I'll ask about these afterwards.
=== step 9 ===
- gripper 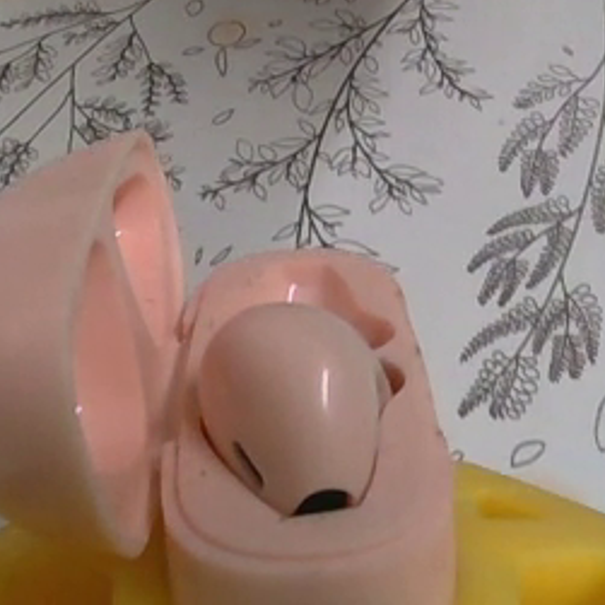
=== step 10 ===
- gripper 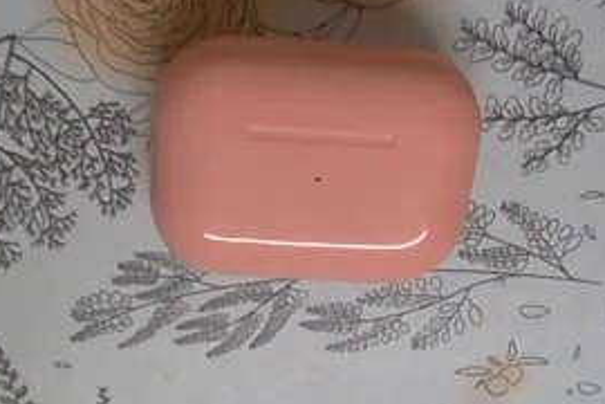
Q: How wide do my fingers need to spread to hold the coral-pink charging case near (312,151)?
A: about 5.8 cm
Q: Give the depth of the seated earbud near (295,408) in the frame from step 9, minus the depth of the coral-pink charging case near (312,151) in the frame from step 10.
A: -9.2 cm
